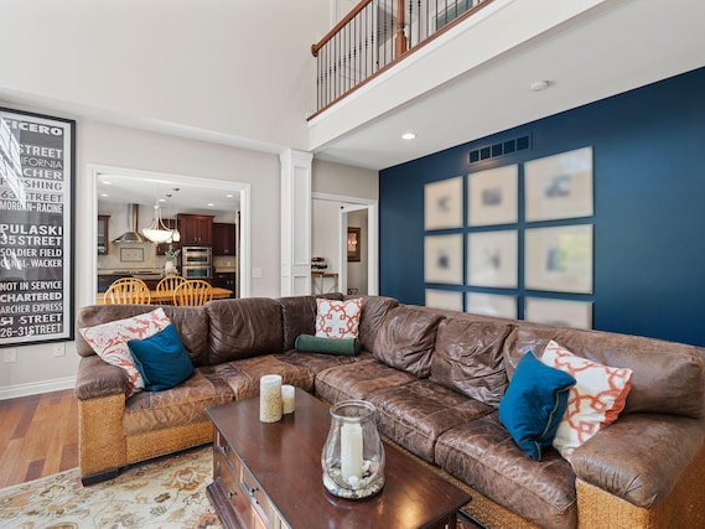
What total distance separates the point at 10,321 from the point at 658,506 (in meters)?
4.64

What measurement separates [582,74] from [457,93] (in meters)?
0.95

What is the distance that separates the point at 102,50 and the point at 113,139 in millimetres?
802

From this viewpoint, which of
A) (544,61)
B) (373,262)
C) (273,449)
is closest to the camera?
(273,449)

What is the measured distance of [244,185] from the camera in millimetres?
4500

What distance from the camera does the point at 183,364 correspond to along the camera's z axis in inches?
96.8

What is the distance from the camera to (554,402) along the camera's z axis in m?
1.49

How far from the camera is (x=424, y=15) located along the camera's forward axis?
18.8ft

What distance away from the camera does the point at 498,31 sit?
2.45 meters

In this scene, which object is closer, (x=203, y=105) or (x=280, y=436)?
(x=280, y=436)

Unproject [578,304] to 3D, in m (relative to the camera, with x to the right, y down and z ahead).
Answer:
(2.20, 0.39, 3.44)

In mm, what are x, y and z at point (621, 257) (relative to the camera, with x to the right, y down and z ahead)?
(2409, -67, 3152)

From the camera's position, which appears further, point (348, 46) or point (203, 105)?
point (348, 46)

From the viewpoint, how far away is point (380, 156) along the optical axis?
198 inches

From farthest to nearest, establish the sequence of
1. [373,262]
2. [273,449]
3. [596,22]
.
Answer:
[373,262] → [596,22] → [273,449]

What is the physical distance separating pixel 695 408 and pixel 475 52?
97.9 inches

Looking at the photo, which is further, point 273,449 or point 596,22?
point 596,22

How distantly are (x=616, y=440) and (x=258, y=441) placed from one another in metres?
1.41

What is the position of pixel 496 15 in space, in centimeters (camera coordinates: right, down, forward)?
(99, -172, 245)

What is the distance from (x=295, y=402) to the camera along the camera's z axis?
199 centimetres

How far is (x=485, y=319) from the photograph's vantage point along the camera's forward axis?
2.53 metres

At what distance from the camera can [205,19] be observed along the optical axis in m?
3.87

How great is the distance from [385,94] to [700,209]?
109 inches
